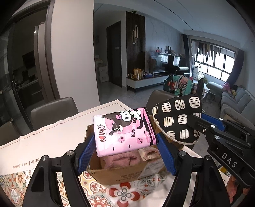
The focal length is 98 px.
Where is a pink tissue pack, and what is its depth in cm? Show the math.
Pixel: (122, 132)
Edges: (94, 137), (153, 127)
Apparent span = sqrt((153 - 94)^2 + (137 - 127)^2) = 60 px
Real span: about 6.8 cm
Depth = focal length * real span / apparent span = 98 * 6.8 / 60 = 11.1 cm
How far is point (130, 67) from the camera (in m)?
2.498
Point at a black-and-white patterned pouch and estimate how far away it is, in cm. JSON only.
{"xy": [177, 121], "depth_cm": 13.6}
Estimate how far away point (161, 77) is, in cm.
275.0
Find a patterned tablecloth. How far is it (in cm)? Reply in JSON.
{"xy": [47, 140], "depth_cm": 37.5}
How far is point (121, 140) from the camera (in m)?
0.102
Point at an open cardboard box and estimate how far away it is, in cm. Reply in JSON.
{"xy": [121, 175], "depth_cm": 19.0}
